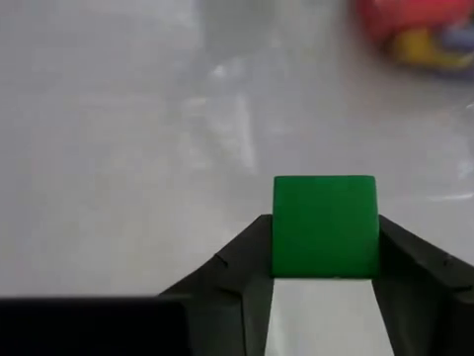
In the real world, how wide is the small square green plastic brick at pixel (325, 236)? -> About 3.0 cm.
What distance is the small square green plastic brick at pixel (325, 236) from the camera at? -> About 8.8 cm.
